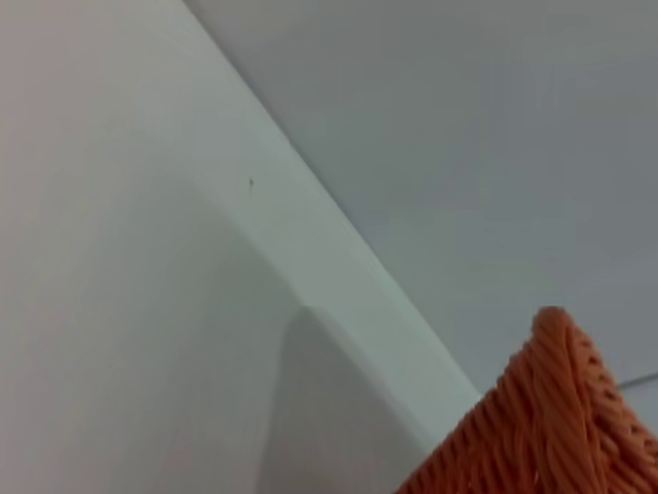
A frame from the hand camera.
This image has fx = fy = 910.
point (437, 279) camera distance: 43.4 cm
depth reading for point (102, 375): 21.4 cm
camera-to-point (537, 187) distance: 39.1 cm
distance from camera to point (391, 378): 38.7 cm
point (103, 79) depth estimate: 26.2 cm
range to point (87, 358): 21.1 cm
